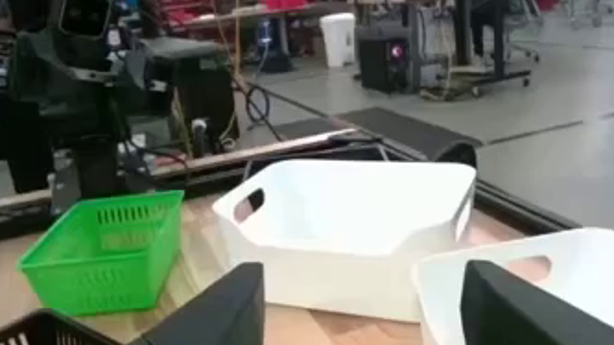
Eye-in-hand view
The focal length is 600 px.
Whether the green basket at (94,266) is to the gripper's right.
No.
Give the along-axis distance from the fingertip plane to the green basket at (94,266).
0.339 m forward.
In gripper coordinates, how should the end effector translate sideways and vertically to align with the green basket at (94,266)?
0.186 m left / 0.179 m down.
